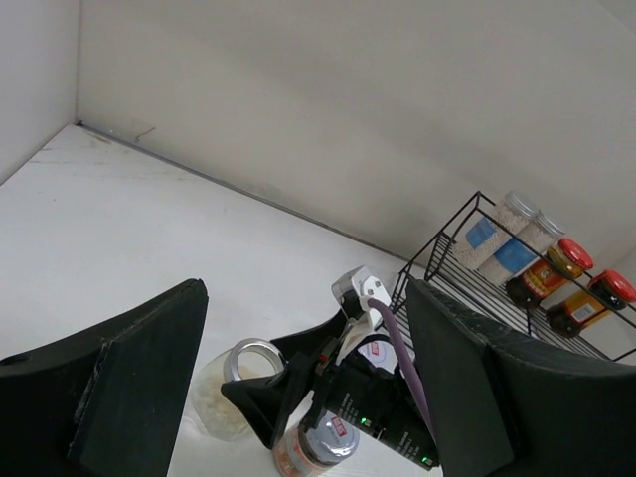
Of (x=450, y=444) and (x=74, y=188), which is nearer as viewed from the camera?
(x=450, y=444)

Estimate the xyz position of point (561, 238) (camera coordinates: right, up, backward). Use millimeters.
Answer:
(407, 9, -650)

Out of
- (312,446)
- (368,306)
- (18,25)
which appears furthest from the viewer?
(18,25)

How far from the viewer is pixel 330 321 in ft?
1.337

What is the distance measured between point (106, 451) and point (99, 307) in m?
0.453

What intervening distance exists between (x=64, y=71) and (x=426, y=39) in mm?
561

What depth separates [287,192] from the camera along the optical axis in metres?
0.798

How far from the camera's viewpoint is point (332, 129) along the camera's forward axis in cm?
70.7

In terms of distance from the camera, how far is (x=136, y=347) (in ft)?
0.303

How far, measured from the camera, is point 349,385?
1.084 ft

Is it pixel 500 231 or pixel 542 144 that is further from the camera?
pixel 542 144

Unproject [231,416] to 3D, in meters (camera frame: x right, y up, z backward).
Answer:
(-0.094, -0.181, -0.405)

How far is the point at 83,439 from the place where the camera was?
72 millimetres

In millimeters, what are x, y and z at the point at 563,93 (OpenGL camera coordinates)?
(425, 263, -672)

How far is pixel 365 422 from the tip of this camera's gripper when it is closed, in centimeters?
23.2

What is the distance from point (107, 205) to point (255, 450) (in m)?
0.410

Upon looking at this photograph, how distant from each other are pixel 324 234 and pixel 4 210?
0.520 metres

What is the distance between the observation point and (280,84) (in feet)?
2.135

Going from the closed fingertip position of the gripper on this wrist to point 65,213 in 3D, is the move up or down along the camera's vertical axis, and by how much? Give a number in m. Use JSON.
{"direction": "up", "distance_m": 0.060}

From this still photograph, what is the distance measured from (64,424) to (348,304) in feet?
0.870

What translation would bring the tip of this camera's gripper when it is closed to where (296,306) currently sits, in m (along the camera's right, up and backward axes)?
(-0.034, -0.085, -0.484)

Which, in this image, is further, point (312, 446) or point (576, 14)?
point (576, 14)

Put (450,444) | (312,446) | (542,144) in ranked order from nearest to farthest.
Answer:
(450,444), (312,446), (542,144)

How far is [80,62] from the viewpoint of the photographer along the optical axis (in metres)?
0.617

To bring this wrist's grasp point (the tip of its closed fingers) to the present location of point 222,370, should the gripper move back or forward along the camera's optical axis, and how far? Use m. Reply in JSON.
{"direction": "forward", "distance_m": 0.252}

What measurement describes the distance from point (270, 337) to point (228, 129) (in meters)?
0.381

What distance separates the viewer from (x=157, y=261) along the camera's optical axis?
0.558m
